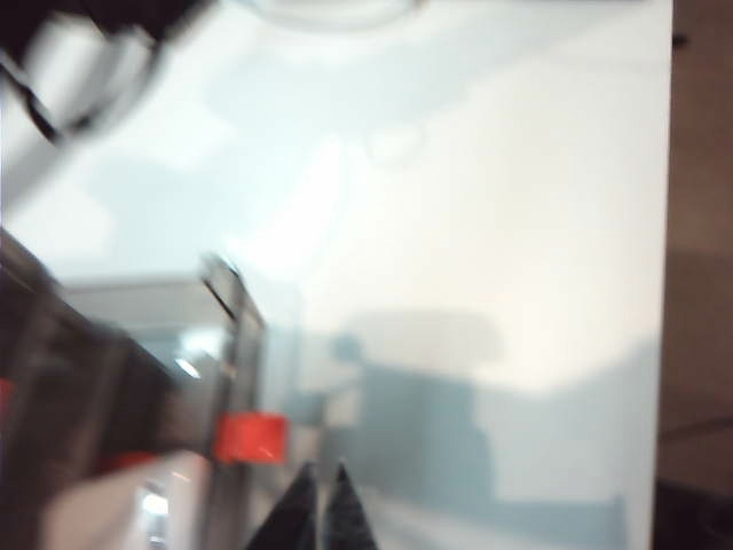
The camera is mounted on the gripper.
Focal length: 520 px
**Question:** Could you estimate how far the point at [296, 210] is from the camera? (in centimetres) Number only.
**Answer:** 32.2

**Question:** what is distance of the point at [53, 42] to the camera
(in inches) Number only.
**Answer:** 17.7

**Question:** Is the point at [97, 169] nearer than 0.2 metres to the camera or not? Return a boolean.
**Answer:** False

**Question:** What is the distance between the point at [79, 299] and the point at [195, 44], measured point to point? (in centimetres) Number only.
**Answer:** 29.0

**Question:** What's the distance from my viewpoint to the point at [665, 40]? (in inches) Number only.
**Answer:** 14.4

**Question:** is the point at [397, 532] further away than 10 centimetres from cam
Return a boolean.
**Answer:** True

